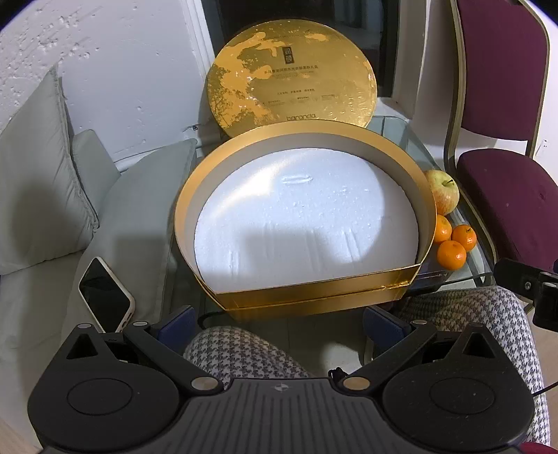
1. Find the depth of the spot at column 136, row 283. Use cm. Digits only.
36.0
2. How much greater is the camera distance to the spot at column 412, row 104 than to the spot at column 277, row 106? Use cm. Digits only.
8.2
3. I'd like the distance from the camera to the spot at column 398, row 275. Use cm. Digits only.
25.9
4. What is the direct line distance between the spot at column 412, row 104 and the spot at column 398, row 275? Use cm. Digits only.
53.3
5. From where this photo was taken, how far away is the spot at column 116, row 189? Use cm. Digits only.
52.1
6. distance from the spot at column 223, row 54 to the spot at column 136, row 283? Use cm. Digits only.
48.4
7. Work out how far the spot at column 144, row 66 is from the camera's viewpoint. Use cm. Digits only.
40.9
